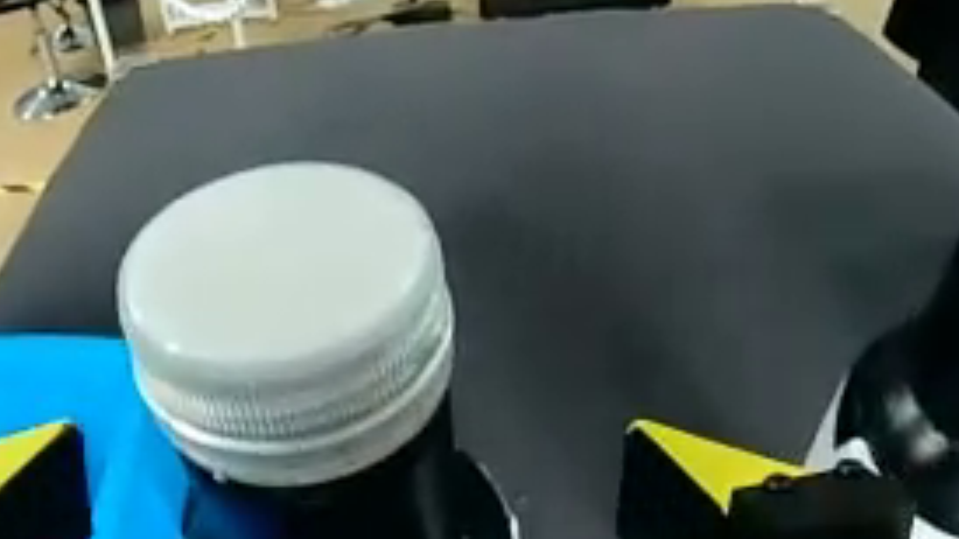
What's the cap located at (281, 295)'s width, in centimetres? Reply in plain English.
roughly 3.6 centimetres
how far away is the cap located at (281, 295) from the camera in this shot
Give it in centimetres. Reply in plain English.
Roughly 8.0 centimetres.
